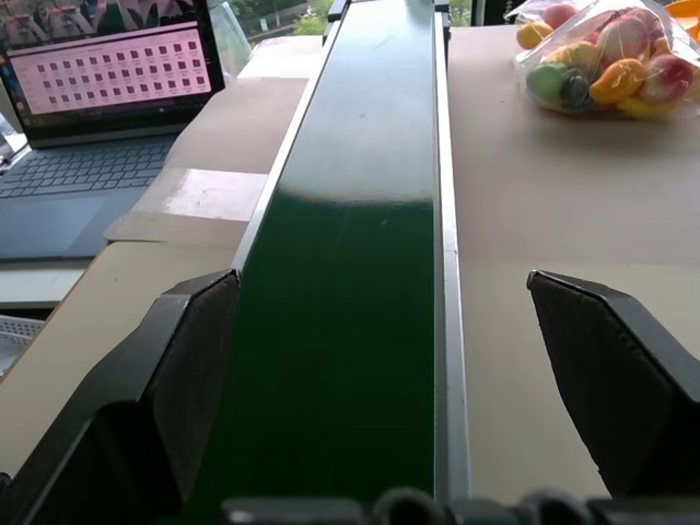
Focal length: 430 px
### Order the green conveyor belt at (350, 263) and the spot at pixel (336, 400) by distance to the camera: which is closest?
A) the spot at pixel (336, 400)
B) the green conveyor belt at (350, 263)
A

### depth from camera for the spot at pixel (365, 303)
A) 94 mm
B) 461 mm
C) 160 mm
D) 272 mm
C

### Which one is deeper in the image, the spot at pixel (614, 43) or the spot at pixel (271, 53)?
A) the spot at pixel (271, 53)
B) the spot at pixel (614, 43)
A

